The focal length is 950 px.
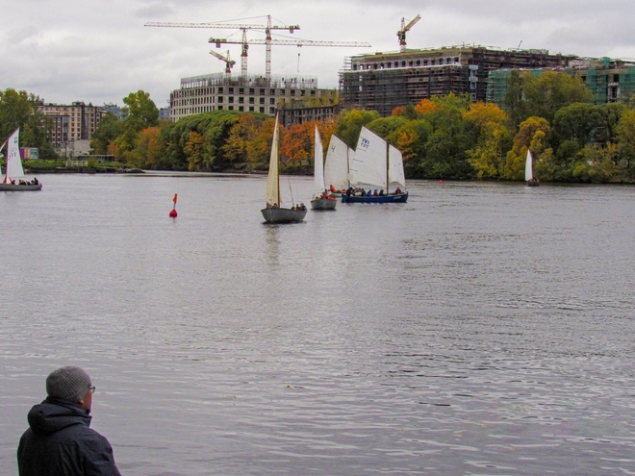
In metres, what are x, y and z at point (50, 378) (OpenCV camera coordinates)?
(-2.31, 1.21, 8.23)

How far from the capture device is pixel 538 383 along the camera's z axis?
20.3 meters

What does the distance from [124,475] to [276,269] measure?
27.2m

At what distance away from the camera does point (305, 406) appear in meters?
18.2

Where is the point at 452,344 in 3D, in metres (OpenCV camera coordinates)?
(3.45, 2.73, 24.30)

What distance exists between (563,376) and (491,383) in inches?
74.5

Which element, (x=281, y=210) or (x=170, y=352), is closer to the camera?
(x=170, y=352)

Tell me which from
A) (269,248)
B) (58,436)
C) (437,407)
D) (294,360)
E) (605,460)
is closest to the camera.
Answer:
(58,436)

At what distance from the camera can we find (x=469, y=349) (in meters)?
23.7

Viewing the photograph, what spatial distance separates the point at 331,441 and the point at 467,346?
8.75 metres

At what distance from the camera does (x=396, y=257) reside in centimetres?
4722

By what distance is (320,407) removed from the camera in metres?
18.2

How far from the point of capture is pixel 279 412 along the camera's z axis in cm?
1777

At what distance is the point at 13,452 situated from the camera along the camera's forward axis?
1557 centimetres

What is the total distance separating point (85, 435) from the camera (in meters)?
8.04

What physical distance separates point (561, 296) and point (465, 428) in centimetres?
1793

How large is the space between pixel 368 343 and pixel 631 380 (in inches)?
265

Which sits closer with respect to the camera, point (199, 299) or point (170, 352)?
point (170, 352)

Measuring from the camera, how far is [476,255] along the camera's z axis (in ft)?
158

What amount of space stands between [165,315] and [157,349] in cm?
527

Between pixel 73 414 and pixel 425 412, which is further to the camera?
pixel 425 412

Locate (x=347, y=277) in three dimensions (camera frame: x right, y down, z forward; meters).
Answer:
(1.24, 1.62, 39.03)

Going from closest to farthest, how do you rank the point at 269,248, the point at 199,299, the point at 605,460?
the point at 605,460
the point at 199,299
the point at 269,248
